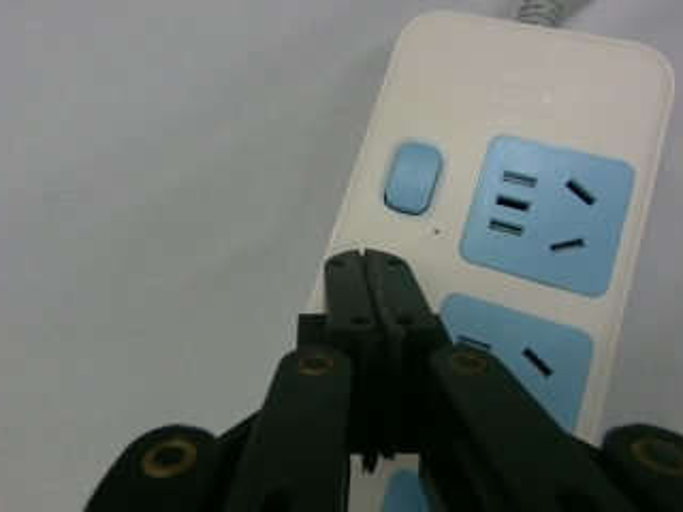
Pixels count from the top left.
3D distance between point (351, 210) and point (265, 94): 7.0 centimeters
camera-to-power strip located at (511, 193) distance: 11.4 centimeters
true distance point (545, 278) to the power strip located at (511, 193): 2.2 centimeters
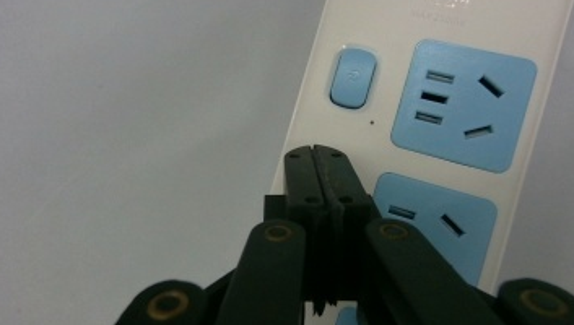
3D distance between the power strip located at (444, 78) and the blue switch located at (353, 78): 2.7 centimeters
camera-to-blue switch located at (353, 78) distance: 10.8 centimeters
true distance point (46, 195) to point (316, 54): 14.1 centimeters
